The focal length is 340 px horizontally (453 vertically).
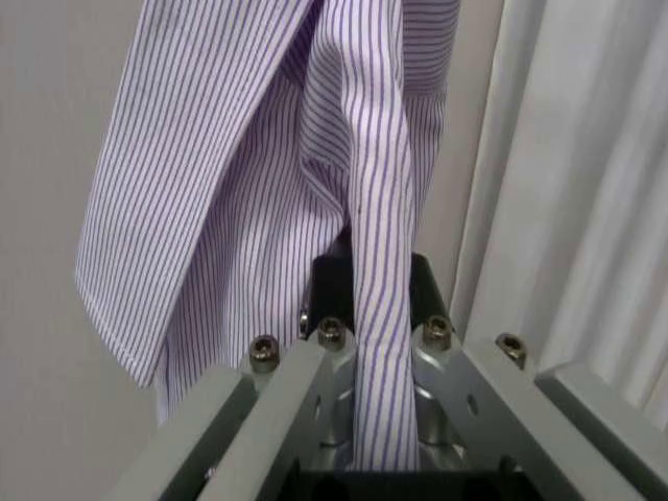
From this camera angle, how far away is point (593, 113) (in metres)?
0.390

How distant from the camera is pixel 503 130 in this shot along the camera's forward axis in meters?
0.464

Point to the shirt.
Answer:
[261, 157]

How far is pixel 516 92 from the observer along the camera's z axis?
1.456 ft

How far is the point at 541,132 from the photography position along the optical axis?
1.402 feet
